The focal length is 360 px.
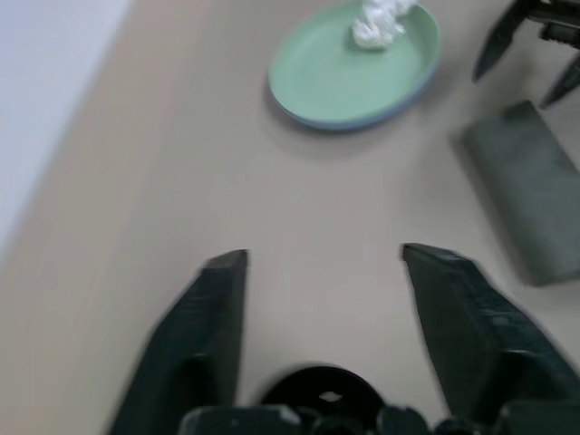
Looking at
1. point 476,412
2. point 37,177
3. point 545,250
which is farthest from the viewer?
point 37,177

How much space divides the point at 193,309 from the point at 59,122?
22.72 inches

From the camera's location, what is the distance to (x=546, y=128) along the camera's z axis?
0.300 m

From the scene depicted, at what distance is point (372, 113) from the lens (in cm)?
34.2

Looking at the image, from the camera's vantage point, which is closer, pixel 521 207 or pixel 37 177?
pixel 521 207

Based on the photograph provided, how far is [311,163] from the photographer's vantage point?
0.364m

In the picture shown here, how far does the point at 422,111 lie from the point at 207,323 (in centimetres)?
34.3

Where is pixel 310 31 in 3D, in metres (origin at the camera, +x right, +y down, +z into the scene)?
(0.024, -0.231, 0.436)

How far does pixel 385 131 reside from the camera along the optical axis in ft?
1.154

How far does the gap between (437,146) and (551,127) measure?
0.093 m

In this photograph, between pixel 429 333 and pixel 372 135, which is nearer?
pixel 429 333

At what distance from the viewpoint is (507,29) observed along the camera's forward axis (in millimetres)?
287

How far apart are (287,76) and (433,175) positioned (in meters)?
0.206

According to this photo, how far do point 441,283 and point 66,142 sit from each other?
55.5cm

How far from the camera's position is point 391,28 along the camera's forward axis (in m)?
0.384

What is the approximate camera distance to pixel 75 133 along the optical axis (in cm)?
49.5

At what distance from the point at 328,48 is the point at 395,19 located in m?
0.081

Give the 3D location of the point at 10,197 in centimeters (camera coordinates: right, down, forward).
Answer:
(-36.9, -2.9, 46.4)

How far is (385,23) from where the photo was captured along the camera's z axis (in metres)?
0.380

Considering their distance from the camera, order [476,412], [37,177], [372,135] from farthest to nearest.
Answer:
[37,177] → [372,135] → [476,412]

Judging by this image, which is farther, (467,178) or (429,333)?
(467,178)

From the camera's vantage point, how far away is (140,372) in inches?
2.38

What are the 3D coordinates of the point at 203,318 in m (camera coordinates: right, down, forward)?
(-0.016, 0.018, 0.066)
